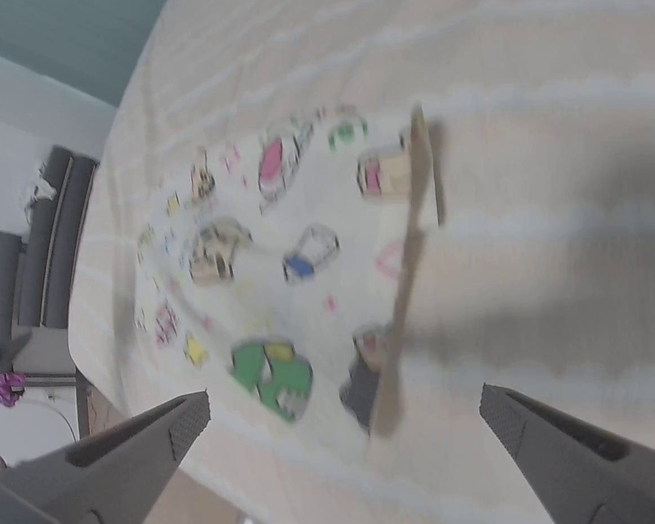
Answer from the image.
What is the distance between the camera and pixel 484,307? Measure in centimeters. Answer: 14 cm.
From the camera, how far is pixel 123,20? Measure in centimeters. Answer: 111 cm.
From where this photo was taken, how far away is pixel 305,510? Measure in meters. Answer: 0.17 m.
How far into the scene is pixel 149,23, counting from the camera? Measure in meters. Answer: 1.18 m.
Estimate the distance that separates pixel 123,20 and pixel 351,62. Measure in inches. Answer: 74 in.
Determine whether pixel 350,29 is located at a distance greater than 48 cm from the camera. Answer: No.
